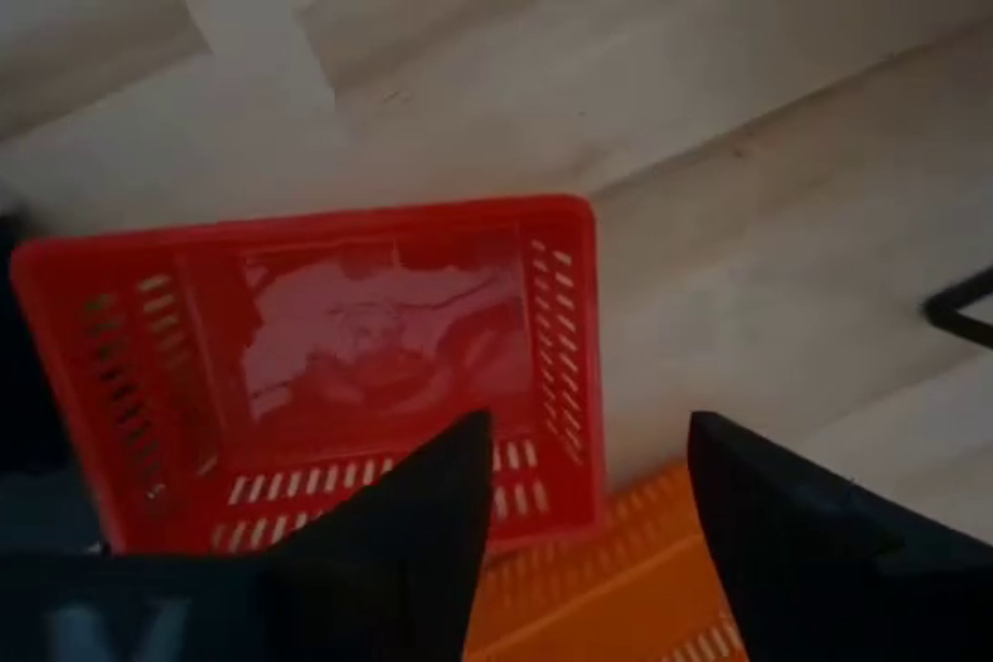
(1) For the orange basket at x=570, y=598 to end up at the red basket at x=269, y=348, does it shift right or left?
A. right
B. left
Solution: B. left
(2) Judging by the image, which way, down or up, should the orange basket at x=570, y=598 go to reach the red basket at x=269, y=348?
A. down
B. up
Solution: B. up
